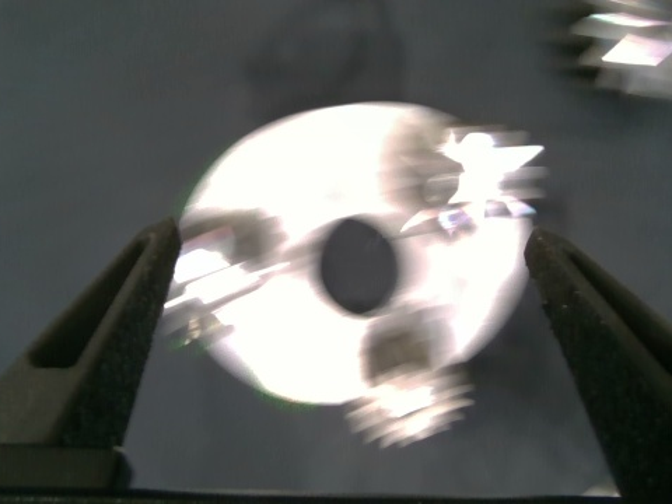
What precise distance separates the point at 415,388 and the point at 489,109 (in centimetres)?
12.0

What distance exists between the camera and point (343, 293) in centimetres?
20.9

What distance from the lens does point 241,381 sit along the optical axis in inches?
8.93

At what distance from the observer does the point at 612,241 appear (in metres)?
0.21

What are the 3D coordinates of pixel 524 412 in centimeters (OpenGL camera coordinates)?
(10.0, -8.6, -24.6)

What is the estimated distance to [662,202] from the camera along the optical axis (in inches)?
8.28

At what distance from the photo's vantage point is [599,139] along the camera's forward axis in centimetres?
19.7

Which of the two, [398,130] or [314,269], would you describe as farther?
[314,269]

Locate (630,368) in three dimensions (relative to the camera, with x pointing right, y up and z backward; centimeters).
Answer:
(5.4, -2.1, -8.5)

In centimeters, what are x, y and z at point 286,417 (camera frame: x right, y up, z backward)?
(-2.6, -8.7, -23.7)

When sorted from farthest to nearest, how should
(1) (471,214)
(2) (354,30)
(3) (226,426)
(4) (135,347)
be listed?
(3) (226,426)
(1) (471,214)
(2) (354,30)
(4) (135,347)

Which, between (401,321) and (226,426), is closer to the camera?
(401,321)

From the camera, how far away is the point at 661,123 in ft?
0.65

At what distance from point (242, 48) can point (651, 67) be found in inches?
5.72

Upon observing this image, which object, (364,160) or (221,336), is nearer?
(364,160)

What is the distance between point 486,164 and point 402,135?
37mm

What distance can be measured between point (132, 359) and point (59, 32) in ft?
0.47

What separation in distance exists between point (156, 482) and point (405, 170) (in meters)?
0.21

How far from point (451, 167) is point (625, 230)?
0.09m

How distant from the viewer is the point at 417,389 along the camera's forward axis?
0.639 feet

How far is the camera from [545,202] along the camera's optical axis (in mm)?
205

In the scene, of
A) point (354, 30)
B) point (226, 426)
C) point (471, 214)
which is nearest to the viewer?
point (354, 30)

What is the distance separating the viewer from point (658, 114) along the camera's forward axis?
0.641 ft
